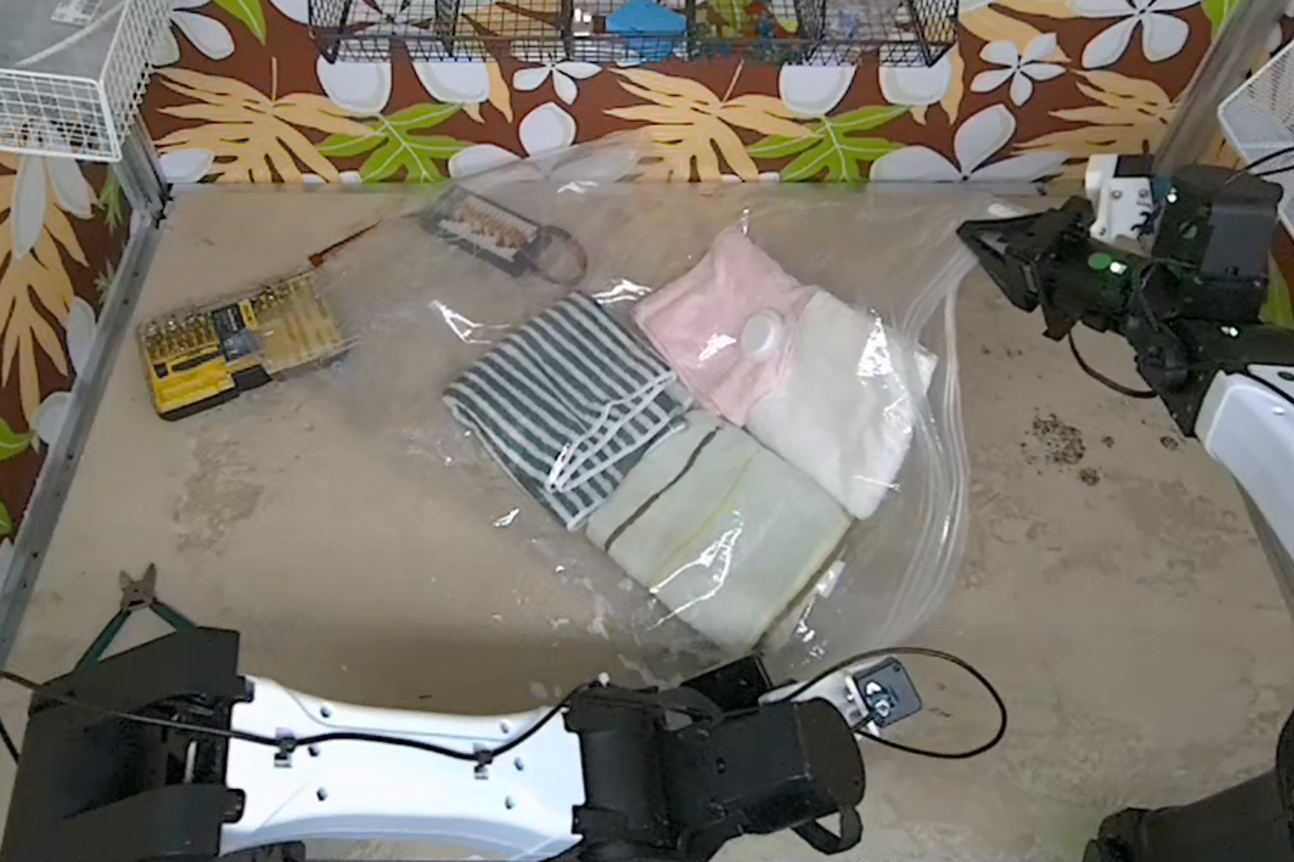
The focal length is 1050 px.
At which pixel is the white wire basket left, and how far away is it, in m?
(16, 0), 0.890 m
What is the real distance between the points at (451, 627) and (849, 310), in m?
0.442
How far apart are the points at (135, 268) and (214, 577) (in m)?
0.452
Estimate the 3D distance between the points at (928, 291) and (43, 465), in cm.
86.8
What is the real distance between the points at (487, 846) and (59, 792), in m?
0.194
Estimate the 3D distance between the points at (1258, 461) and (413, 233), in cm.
85.8
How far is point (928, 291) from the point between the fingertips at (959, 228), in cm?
6.4
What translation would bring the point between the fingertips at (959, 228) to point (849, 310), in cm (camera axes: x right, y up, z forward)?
-7.0, -6.7, 7.6
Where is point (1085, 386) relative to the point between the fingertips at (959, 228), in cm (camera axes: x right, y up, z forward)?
4.8, -11.7, -11.7
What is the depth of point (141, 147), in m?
1.218
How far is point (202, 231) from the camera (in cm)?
121.2
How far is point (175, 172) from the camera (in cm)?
126.1
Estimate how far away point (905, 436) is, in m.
0.861
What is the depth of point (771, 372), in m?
0.998
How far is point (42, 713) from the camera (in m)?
0.471
